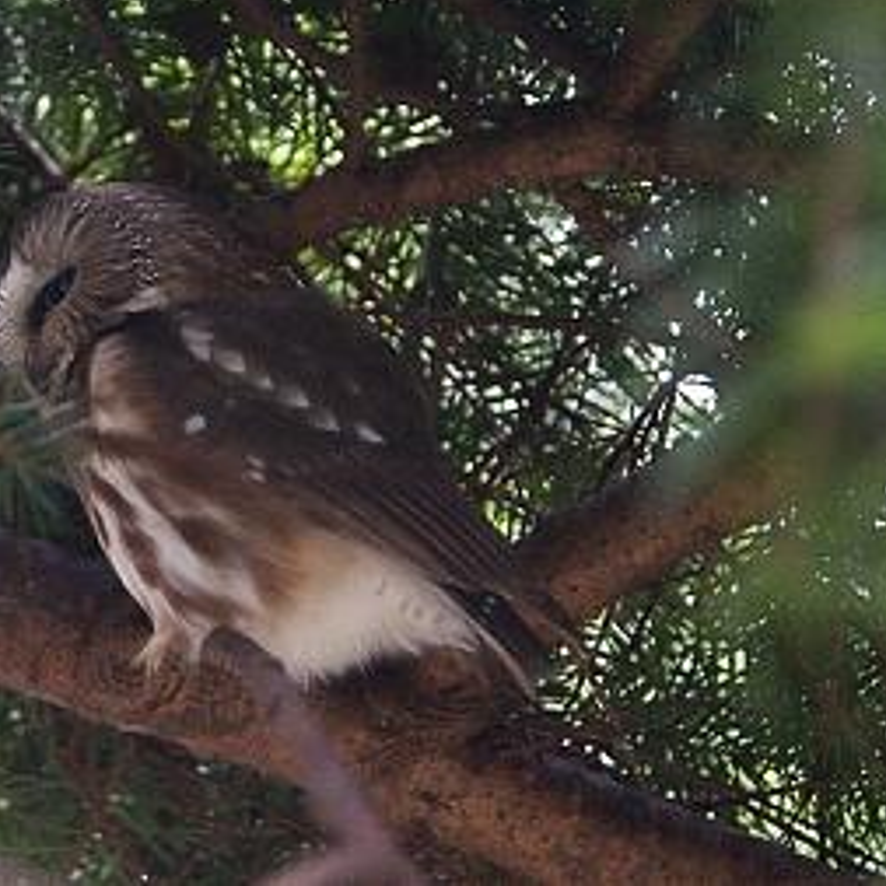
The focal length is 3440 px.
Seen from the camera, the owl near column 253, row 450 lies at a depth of 96.4 centimetres.
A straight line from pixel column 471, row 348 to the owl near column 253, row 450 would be 6.8 centimetres long.
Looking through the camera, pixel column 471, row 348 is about 97.1 centimetres away.
